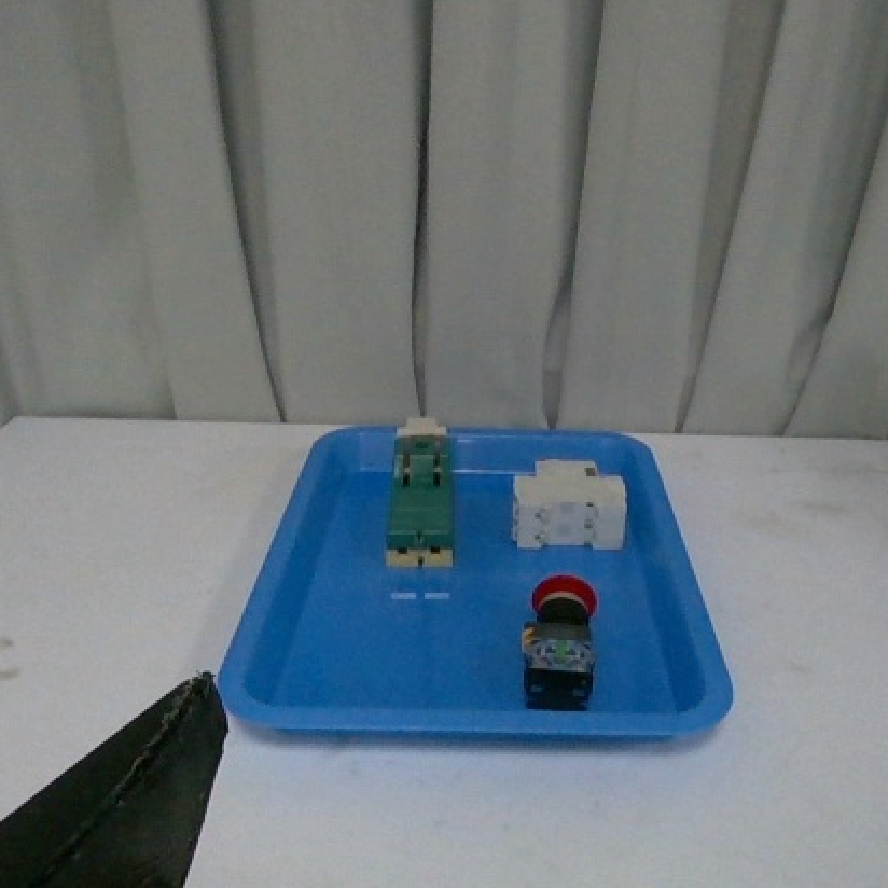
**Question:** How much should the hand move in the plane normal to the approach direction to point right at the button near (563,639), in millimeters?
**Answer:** It's 37 millimeters right and 224 millimeters down in the gripper's frame.

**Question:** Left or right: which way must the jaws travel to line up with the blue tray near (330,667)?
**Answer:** That's left.

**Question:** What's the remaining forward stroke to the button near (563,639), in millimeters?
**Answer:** Around 288 millimeters to go.

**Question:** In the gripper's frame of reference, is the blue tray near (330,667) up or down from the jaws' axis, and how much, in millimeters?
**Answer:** Move the gripper 257 millimeters down.

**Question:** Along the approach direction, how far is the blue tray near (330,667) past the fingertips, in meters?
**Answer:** Estimated 0.304 meters.

